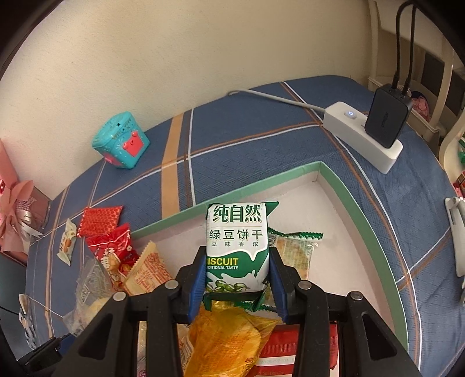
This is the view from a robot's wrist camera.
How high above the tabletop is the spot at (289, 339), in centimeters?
2.7 centimeters
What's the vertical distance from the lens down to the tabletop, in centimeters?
16.1 centimeters
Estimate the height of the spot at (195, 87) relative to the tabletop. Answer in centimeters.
3.9 centimeters
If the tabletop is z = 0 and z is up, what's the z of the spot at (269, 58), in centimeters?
5.7 centimeters
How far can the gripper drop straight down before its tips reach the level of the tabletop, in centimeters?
3.4 centimeters
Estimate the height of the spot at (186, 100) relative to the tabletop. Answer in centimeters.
2.0 centimeters
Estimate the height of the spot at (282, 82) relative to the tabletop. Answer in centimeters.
0.0 centimeters
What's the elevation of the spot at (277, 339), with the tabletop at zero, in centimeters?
2.7 centimeters
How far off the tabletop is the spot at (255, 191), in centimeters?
1.9 centimeters
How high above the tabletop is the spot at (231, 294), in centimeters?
5.0 centimeters
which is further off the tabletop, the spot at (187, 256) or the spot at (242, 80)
The spot at (242, 80)
